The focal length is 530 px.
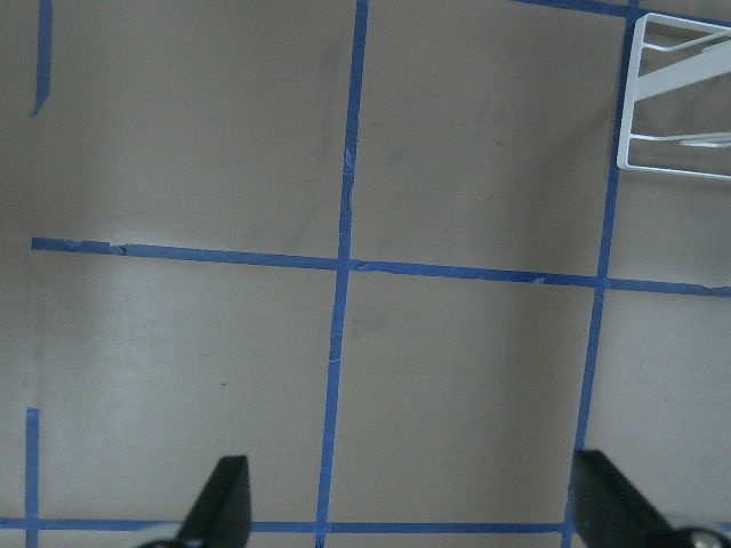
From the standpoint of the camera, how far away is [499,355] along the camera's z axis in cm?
48.2

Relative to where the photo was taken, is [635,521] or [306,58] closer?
[635,521]

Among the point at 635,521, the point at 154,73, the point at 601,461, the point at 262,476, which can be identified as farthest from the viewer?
the point at 262,476

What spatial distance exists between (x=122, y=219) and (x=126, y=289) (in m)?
0.057

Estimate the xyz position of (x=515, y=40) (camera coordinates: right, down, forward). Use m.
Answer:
(0.123, -0.198, 0.452)

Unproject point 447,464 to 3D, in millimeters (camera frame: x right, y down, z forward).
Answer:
(69, 179, 487)

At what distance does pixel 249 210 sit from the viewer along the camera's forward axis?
0.440 m

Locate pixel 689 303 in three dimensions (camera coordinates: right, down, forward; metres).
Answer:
(0.301, 0.031, 0.500)

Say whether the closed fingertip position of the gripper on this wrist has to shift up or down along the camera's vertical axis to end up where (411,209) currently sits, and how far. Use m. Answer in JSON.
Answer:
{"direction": "up", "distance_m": 0.113}

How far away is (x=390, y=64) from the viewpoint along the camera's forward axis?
441mm

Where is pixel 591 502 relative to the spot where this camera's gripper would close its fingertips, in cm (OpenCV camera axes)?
(4.5, -0.1, -2.6)

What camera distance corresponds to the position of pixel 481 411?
0.486 m

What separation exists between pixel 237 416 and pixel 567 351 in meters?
0.304

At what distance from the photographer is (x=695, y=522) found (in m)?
0.528

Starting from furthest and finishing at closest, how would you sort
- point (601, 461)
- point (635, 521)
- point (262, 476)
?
point (262, 476)
point (601, 461)
point (635, 521)

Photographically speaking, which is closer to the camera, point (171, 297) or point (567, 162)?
point (171, 297)

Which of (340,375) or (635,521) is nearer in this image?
(635,521)

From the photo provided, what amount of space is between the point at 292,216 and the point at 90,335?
19.3 centimetres

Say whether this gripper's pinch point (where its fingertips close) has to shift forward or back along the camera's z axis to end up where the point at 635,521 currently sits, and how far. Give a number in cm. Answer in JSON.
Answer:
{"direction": "back", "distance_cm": 4.8}

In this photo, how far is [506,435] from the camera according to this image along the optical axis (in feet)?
1.613

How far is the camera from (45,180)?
41.8cm

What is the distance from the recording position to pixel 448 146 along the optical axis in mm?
455

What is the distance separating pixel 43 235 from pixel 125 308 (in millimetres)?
85

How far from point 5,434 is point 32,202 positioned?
19.4cm

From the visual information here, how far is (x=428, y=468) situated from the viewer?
48.6 centimetres

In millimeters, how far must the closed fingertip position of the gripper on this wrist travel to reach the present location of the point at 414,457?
342

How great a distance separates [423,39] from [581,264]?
243mm
